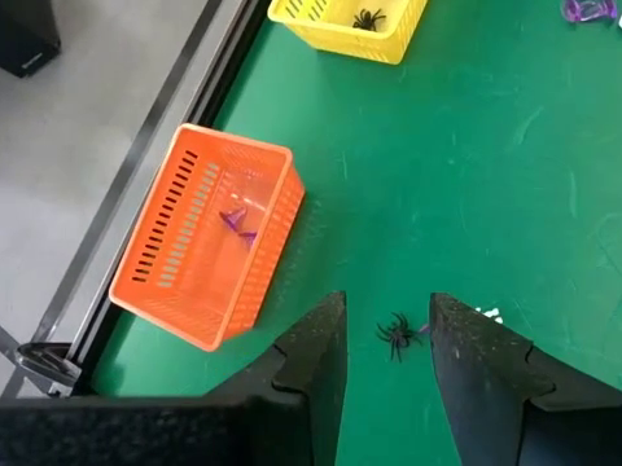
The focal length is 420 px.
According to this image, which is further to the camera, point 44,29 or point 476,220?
point 44,29

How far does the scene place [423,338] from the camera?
0.289 metres

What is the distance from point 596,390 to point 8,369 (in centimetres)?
211.1

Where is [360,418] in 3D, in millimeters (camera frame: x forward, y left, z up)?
(295, -36, -133)

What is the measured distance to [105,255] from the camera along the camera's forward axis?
1.644 meters

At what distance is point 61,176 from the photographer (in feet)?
6.077

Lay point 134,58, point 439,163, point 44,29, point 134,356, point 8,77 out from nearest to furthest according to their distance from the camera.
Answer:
point 439,163 < point 134,356 < point 134,58 < point 44,29 < point 8,77

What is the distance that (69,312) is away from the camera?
165.7 cm

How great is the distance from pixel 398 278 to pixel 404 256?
17 mm

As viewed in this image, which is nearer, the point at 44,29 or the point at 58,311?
the point at 58,311

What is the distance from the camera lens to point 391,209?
32.1cm

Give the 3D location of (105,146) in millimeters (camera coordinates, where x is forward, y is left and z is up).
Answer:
(1787, 829, 350)

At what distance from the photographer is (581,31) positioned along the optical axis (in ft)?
0.956

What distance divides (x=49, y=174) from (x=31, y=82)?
21.00 inches

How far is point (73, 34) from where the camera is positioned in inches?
80.33

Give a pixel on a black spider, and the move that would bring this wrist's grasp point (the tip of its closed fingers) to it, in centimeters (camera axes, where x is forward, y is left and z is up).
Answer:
(395,333), offset (18.9, -4.1, -5.2)

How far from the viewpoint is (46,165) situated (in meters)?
1.911

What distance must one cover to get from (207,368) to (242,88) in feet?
0.848
